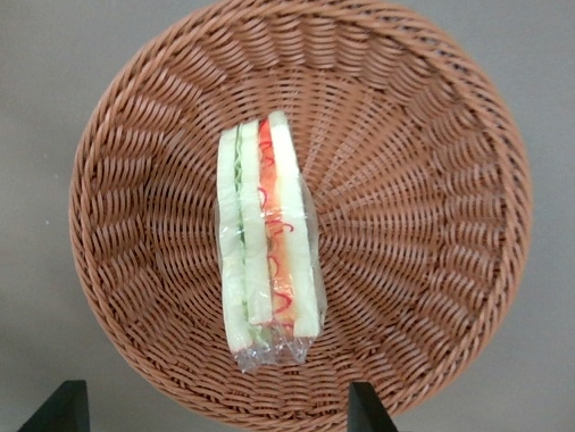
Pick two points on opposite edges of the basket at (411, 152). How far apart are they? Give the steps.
Physical size ≈ 29.0 cm
Edge pixels: (80, 276), (521, 143)
Size in pixels = sqrt((521 - 80)^2 + (276 - 143)^2) = 461 px
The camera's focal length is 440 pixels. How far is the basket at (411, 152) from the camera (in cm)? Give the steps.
Distance = focal length * physical size / size in pixels = 440 * 29.0 / 461 = 27.7 cm
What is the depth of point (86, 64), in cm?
31.5
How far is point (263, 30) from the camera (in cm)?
26.1
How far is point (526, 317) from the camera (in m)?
0.34
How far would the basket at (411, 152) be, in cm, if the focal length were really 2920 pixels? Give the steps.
Distance = focal length * physical size / size in pixels = 2920 * 29.0 / 461 = 183.7 cm
